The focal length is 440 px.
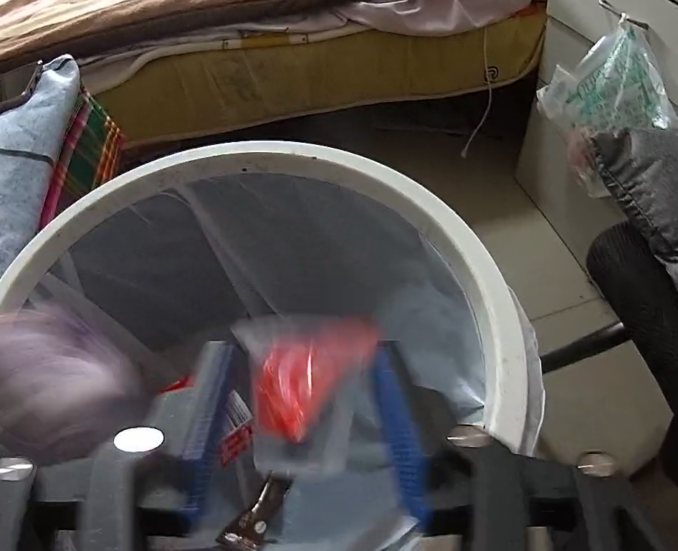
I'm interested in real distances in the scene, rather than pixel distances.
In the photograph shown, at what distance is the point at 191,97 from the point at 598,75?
2.181ft

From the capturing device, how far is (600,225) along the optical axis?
721 mm

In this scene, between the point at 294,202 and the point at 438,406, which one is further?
the point at 294,202

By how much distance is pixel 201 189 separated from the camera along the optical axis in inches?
9.39

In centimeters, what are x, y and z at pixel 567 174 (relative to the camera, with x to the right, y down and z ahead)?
(45.4, -18.9, 77.5)

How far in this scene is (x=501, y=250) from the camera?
0.852 m

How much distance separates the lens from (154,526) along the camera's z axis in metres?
0.064

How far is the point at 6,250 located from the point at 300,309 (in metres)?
0.192

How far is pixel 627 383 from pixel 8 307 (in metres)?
0.871

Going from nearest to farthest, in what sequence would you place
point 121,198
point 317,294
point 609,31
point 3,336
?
point 3,336 → point 121,198 → point 317,294 → point 609,31

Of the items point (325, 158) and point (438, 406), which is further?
point (325, 158)

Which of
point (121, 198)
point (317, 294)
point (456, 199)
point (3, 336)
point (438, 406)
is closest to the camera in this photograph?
point (438, 406)

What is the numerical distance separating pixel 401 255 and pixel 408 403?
0.434 feet

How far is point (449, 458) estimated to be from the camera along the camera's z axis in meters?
0.077

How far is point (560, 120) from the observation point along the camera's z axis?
64.7cm

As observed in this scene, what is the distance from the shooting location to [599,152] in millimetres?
335

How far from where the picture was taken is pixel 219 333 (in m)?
0.305

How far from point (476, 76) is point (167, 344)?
73.8 cm

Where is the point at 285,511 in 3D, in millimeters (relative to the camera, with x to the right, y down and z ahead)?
(-29, 145, 242)

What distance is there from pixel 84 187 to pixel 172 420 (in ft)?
1.140

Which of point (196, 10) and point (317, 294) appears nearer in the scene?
point (317, 294)

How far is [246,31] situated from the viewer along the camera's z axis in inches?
24.91

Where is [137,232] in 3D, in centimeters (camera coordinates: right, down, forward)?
(-11.6, -2.4, 23.7)
